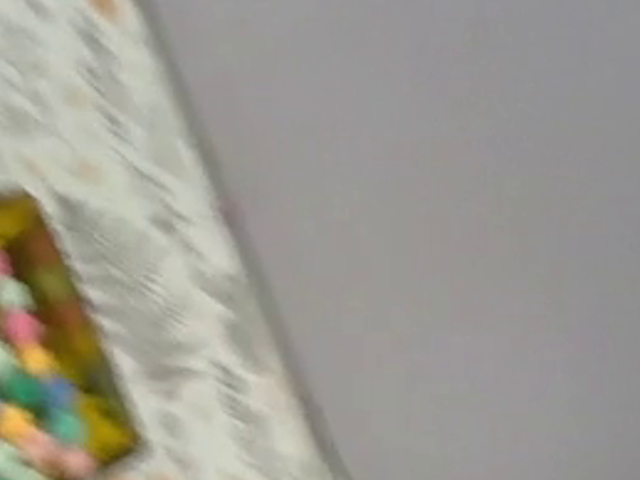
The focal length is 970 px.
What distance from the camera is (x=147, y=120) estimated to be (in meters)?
0.750

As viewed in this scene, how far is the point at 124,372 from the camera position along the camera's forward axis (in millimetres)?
628

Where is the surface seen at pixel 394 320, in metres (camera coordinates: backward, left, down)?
(-0.687, -0.051, 0.057)

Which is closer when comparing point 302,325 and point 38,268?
point 38,268

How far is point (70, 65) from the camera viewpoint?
0.711 m

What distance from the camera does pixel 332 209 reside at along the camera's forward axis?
2.323ft

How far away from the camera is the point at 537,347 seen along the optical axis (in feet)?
2.071

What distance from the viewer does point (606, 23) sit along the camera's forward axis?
59.3cm

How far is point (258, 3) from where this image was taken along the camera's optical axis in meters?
0.728

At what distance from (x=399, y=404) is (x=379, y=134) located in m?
0.187

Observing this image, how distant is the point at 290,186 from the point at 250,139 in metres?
0.049

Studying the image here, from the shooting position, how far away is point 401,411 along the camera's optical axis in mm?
691

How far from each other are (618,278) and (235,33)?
1.077 ft

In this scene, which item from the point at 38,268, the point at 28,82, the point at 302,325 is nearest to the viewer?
the point at 38,268

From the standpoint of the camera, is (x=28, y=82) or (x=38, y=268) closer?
(x=38, y=268)

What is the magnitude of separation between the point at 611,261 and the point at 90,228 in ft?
1.095

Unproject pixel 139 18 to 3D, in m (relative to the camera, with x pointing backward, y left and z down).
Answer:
(-0.791, 0.144, -0.173)

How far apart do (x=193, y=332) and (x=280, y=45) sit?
213mm

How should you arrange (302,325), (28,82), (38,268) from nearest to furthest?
(38,268) → (28,82) → (302,325)

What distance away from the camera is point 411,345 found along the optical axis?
682 mm

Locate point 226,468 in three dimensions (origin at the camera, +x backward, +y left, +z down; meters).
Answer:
(-0.658, 0.065, 0.158)

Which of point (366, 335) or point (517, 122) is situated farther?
point (366, 335)

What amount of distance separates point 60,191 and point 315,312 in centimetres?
20.5
